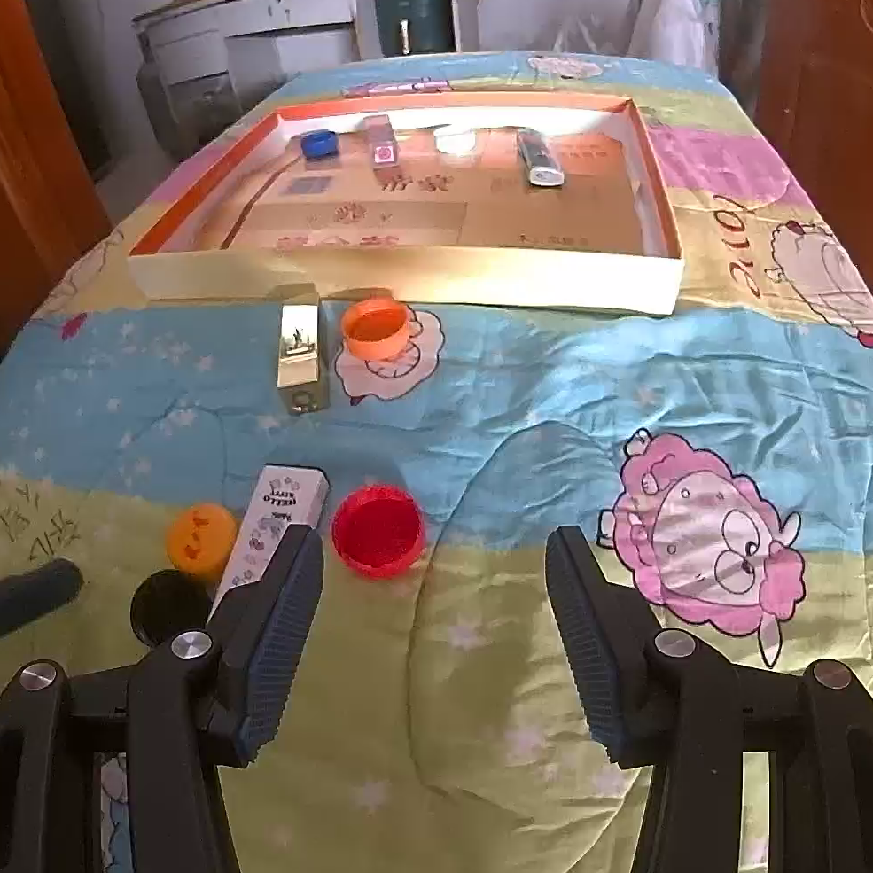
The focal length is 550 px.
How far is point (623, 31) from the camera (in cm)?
163.2
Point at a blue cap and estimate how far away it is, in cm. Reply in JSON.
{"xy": [317, 143], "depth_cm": 38.8}
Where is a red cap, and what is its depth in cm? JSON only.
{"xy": [377, 526], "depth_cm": 17.7}
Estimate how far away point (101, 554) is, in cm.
18.7
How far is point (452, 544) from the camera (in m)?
0.18
